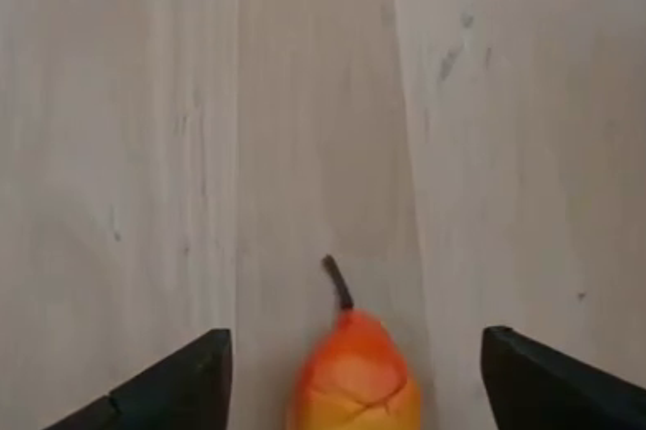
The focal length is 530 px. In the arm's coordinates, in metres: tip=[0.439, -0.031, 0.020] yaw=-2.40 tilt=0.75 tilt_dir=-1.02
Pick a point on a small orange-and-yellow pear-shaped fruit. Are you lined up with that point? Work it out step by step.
Small orange-and-yellow pear-shaped fruit: at (351, 402)
Going straight down, the gripper lands at: (355, 347)
Offset right in the picture ≈ -0.003 m
Offset up in the picture ≈ -0.012 m
Picture right, in the arm's axes = (cos(yaw), sin(yaw)) = (cos(-2.40), sin(-2.40)) = (-0.737, -0.675)
Picture up, in the arm's axes = (-sin(yaw), cos(yaw)) = (0.675, -0.737)
Move = offset right × picture right + offset up × picture up = -0.003 × (-0.737, -0.675) + (-0.012) × (0.675, -0.737) = (-0.006, 0.011) m
Goal = tip + move = (0.439, -0.031) + (-0.006, 0.011) = (0.433, -0.020) m
Length of the move = √((-0.006)² + 0.011²) = 0.013 m
Lined up (within 0.02 m)? 0.013 < 0.02, so yes
